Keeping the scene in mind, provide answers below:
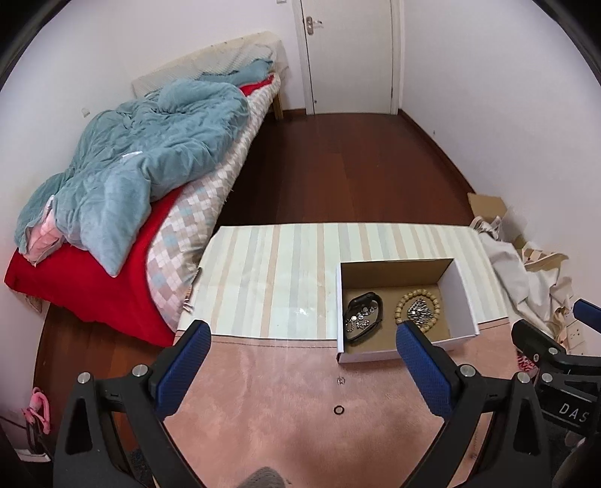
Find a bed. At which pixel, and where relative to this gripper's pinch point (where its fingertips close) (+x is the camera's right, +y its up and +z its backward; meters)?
(124,180), offset (-0.376, 0.192, -0.231)

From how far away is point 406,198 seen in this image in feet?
3.676

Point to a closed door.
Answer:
(349, 53)

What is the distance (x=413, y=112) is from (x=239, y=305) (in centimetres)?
214.0

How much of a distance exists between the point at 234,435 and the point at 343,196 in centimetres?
112.0

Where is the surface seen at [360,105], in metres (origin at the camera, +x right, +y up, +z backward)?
(0.582, 1.484, -1.890)

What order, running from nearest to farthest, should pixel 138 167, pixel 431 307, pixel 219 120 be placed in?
pixel 431 307
pixel 138 167
pixel 219 120

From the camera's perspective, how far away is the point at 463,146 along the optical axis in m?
1.027

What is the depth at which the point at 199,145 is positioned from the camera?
1.751 ft

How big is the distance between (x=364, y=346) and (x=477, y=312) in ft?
0.685

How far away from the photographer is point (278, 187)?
125.3cm

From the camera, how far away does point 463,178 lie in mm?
1094

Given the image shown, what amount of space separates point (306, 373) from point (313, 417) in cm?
6.3

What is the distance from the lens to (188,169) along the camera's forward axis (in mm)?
496

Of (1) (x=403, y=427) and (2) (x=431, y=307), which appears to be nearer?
(1) (x=403, y=427)

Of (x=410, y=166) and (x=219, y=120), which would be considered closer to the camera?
(x=219, y=120)

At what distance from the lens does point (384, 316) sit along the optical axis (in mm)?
317

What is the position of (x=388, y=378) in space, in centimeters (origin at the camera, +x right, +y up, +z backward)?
(11.6, -16.7, -26.3)

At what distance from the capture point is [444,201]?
1092 mm
